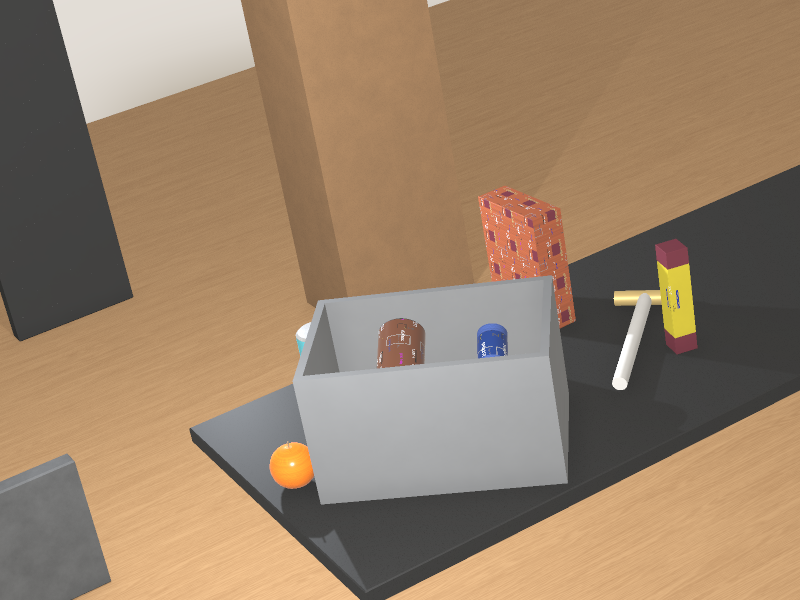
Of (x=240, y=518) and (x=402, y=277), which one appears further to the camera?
(x=402, y=277)

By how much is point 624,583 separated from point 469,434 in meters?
1.187

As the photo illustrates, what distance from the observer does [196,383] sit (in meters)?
4.596

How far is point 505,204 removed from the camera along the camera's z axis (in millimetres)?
2832

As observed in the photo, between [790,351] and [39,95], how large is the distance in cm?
285.0

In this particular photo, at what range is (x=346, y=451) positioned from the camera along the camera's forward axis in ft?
7.998

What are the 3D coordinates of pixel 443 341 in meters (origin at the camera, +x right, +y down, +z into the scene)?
(0.070, 0.067, 2.617)

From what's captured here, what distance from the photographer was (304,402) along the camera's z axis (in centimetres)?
240.5

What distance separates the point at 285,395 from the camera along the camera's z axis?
2.815 meters

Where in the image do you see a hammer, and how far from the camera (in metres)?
(634, 330), 2.756 metres

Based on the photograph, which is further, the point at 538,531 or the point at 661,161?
the point at 661,161

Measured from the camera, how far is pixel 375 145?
4.522 metres

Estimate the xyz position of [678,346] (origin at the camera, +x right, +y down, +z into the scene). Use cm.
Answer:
(46.5, 7.8, 270.4)

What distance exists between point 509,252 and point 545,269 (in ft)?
0.294

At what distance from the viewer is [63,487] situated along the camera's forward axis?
3642mm

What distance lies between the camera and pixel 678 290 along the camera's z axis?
2.661m

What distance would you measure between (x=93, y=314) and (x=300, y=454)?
2.751 meters

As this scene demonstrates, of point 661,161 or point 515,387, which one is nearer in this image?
point 515,387
